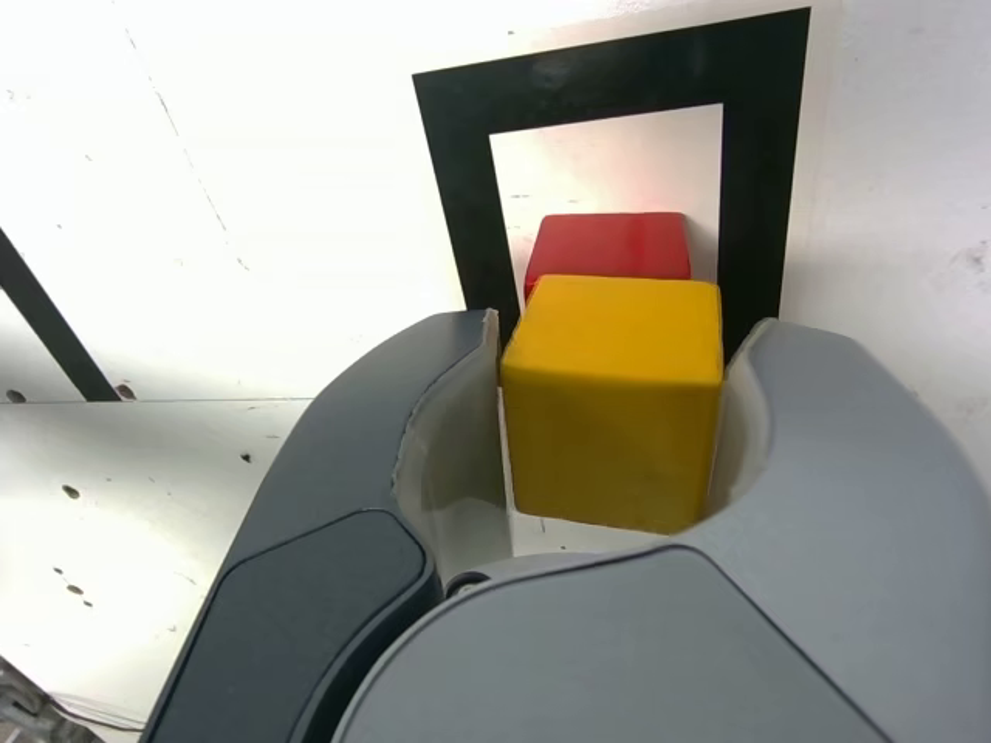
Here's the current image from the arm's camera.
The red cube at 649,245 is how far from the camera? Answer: about 15.7cm
